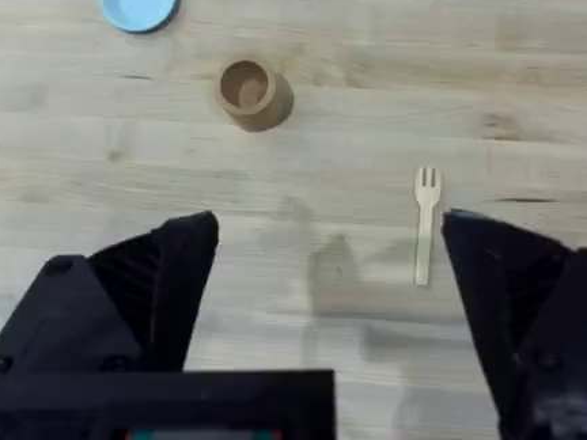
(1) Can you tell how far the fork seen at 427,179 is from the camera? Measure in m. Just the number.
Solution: 0.480
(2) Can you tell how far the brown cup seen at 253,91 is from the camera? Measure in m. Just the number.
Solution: 0.474
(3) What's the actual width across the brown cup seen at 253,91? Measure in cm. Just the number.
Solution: 7.3
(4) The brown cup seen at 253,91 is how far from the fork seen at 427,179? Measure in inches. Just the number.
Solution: 7.4
